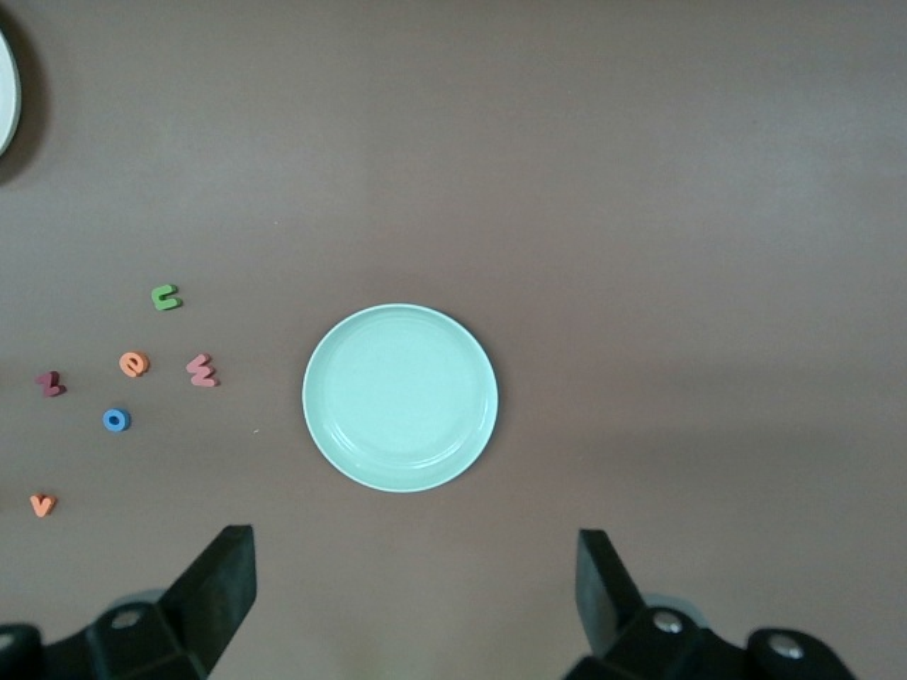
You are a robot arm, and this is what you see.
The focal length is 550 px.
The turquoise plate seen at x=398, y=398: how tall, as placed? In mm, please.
20 millimeters
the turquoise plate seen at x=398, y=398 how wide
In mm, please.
199 millimeters
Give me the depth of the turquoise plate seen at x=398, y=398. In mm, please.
578 millimeters
